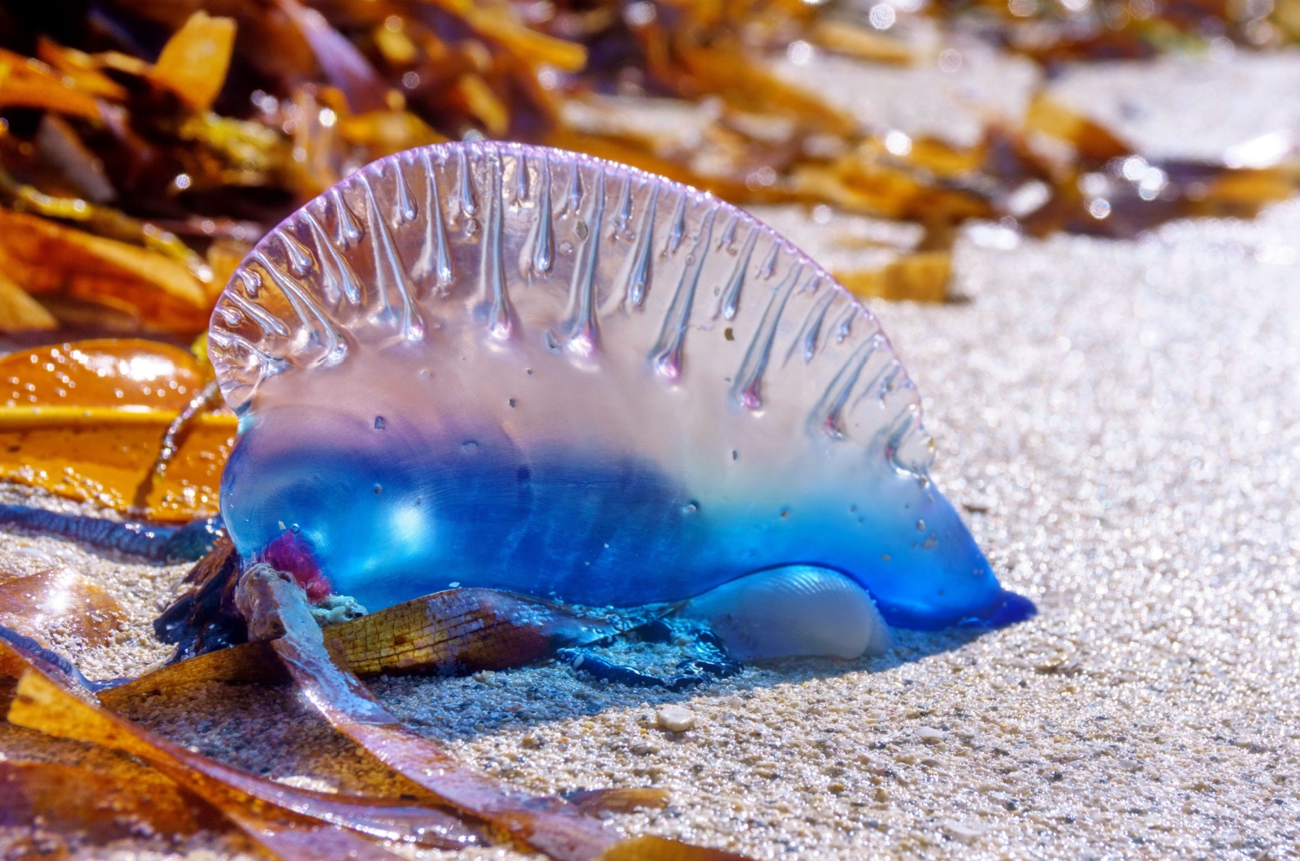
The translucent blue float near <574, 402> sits 346 mm from the camera.
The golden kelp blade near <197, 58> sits 492 mm from the camera.
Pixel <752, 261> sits 351 mm from the camera.
